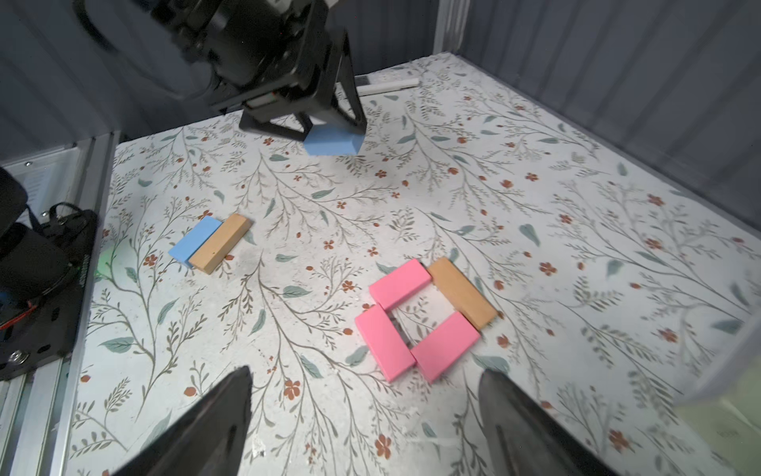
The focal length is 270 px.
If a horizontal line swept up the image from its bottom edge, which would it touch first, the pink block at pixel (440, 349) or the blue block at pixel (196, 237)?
the pink block

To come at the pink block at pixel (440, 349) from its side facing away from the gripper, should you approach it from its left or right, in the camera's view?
right

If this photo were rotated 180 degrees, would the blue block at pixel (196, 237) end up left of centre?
no

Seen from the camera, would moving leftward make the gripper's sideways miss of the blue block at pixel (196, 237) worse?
no

